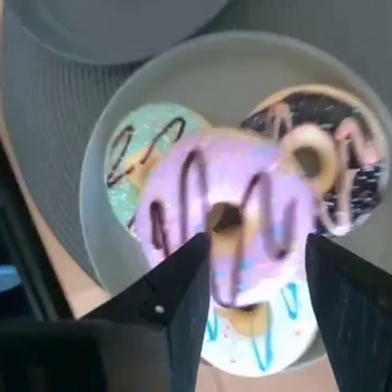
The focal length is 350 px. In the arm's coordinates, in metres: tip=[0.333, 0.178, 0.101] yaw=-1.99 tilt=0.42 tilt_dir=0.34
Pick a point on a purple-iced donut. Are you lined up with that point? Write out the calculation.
Purple-iced donut: pixel (230, 212)
Going straight down, the gripper lands at: (286, 231)
Error right in the picture ~ -0.024 m
Error up in the picture ~ 0.009 m
Picture right, in the arm's axes = (cos(yaw), sin(yaw)) = (cos(-1.99), sin(-1.99)) = (-0.407, -0.913)
Picture up, in the arm's axes = (-sin(yaw), cos(yaw)) = (0.913, -0.407)
Move = error right * picture right + error up * picture up = -0.024 * (-0.407, -0.913) + 0.009 * (0.913, -0.407) = (0.018, 0.018) m
Target = tip + move = (0.333, 0.178) + (0.018, 0.018) = (0.351, 0.196) m
Length of the move = sqrt(0.018**2 + 0.018**2) = 0.025 m
Lined up (within 0.02 m)? 0.025 >= 0.02, so no
